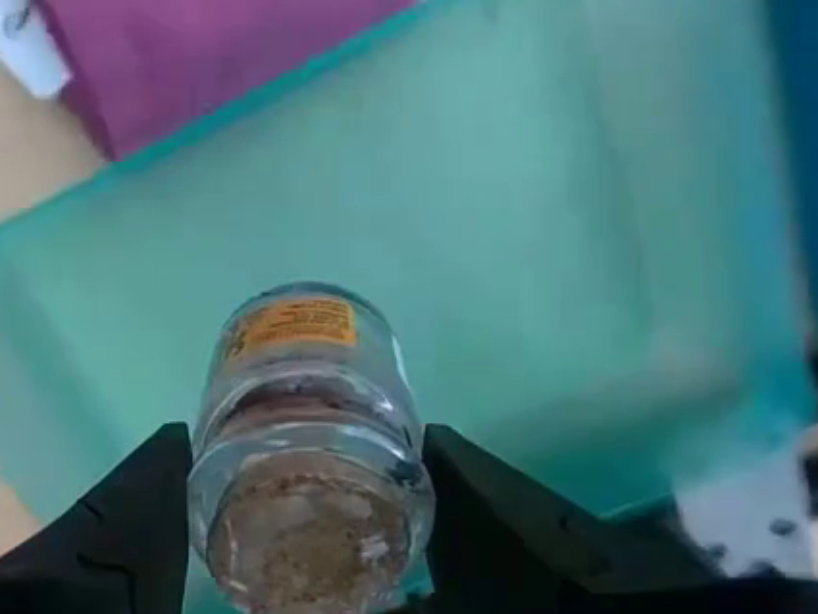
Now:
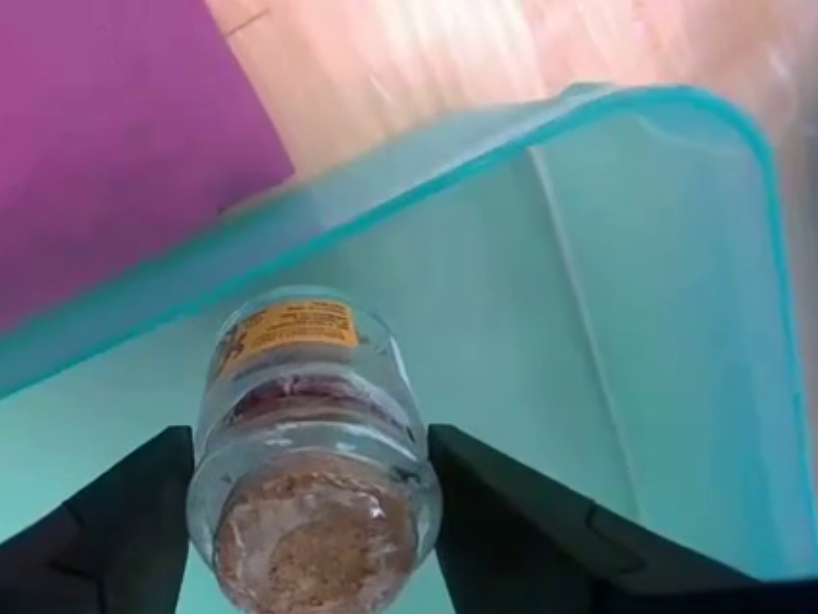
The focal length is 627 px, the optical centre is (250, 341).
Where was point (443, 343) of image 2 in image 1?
[510, 140]
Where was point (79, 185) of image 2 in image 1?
out of view
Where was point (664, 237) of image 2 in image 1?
[659, 57]
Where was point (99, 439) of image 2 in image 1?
[255, 226]
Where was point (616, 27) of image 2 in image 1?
out of view
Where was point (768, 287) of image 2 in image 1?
[728, 95]
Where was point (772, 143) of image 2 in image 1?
out of view
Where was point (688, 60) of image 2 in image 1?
out of view
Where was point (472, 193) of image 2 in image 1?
[534, 24]
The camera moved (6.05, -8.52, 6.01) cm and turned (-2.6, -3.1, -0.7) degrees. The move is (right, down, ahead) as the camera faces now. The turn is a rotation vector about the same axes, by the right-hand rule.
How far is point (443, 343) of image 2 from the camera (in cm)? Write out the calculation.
Same point in image 1: (510, 140)
Lens distortion: small
Without the rotation = (510, 140) rotated by (2.6, 3.1, 0.7) degrees = (558, 106)
Disparity in y = 106 - 343 = -237 px
Pixels from centre = 106 - 341 = -235 px
Depth = (focal length * move down - pixels from centre * move ahead) / disparity = (627 * (-8.52) - (-235) * 6.01) / (-237) = (-5342.04 - (-1412.35)) / (-237) = -3929.69 / (-237) = 16.6 cm
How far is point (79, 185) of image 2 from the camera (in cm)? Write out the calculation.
Same point in image 1: out of view, so can't triangulate
Depth by eye ~ 11.9 cm
